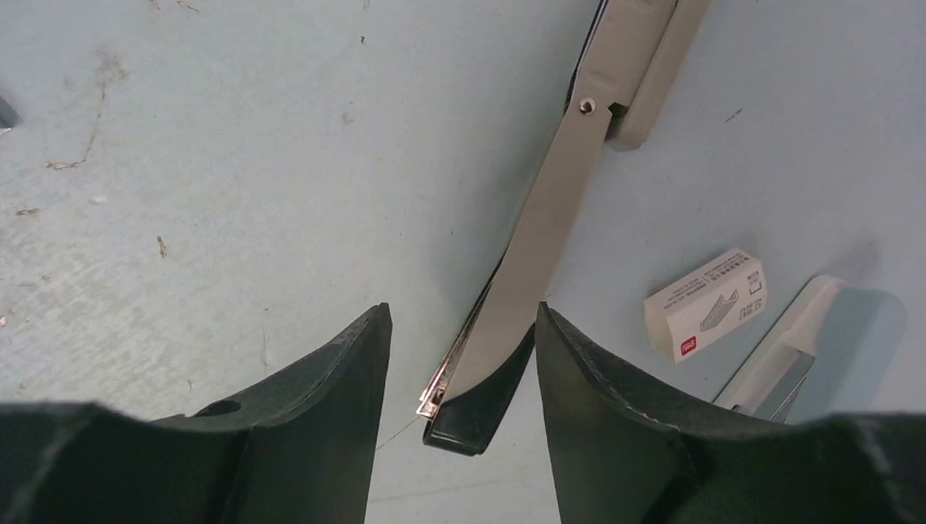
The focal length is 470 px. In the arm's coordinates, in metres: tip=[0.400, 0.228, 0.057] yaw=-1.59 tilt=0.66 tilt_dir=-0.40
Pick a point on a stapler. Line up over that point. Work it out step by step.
Stapler: pixel (644, 30)
Going straight down, the gripper lands at: (432, 274)
Offset right in the image ~ 0.068 m
Offset up in the image ~ 0.090 m
Image right, in the arm's axes = (cos(yaw), sin(yaw)) = (cos(-1.59), sin(-1.59)) = (-0.019, -1.000)
Image up, in the arm's axes = (-sin(yaw), cos(yaw)) = (1.000, -0.019)
Move = offset right * image right + offset up * image up = 0.068 * (-0.019, -1.000) + 0.090 * (1.000, -0.019) = (0.089, -0.070) m
Goal = tip + move = (0.400, 0.228) + (0.089, -0.070) = (0.489, 0.158) m
Distance to move = sqrt(0.089**2 + (-0.070)**2) = 0.113 m
Lined up before the move (within 0.02 m)? 0.113 >= 0.02, so no
